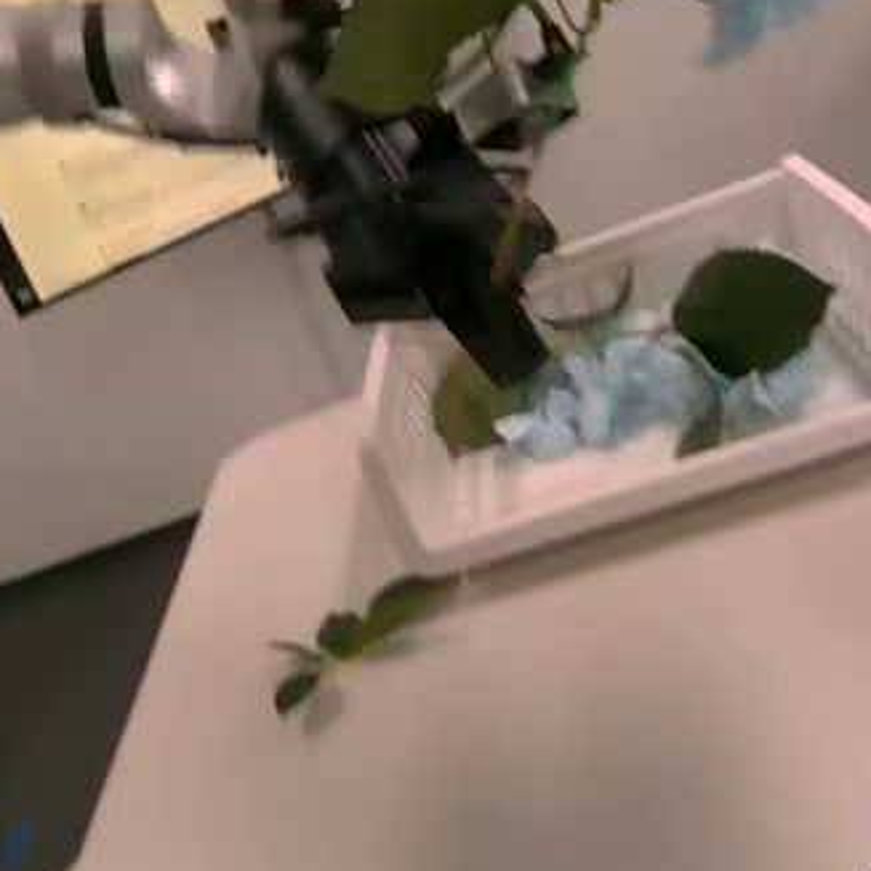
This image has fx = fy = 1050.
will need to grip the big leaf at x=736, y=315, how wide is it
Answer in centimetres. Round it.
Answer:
about 9cm
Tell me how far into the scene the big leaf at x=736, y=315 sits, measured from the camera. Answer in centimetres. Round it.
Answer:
about 73cm
